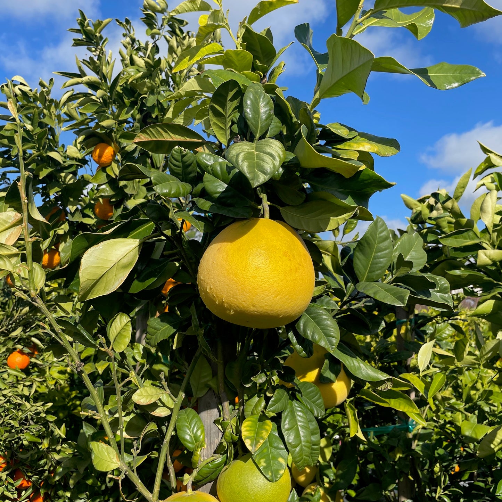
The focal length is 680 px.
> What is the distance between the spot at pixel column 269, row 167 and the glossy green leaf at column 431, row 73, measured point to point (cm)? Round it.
27
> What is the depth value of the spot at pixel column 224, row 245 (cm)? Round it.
84
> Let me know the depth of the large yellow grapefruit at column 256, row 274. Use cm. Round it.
81
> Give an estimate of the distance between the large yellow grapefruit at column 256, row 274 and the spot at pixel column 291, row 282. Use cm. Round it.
5
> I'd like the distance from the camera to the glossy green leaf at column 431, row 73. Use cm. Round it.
87
